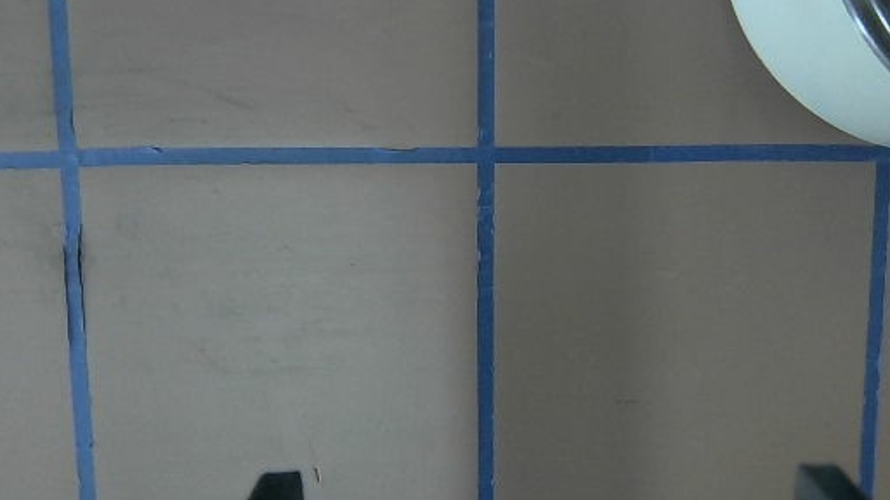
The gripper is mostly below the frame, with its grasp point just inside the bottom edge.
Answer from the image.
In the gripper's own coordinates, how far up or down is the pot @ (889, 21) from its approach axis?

Up: 11.3 cm

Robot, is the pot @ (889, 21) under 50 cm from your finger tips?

Yes

